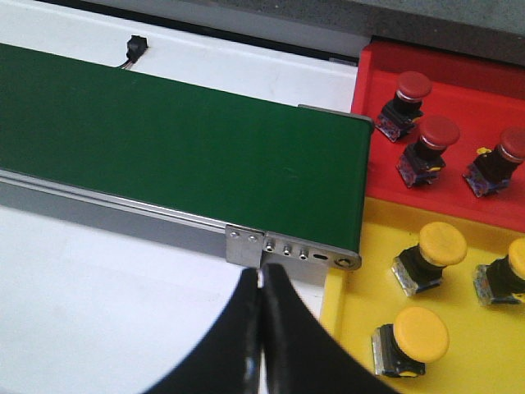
With sorted(objs, key=lambda o: o.x), would the red-capped button @ (414, 85) appear after or before a detection at the image's centre column?
Answer: after
Using clock directions with 12 straight ahead, is the red-capped button @ (414, 85) nearer 3 o'clock or 9 o'clock for someone behind the camera facing the same way?
Answer: 3 o'clock
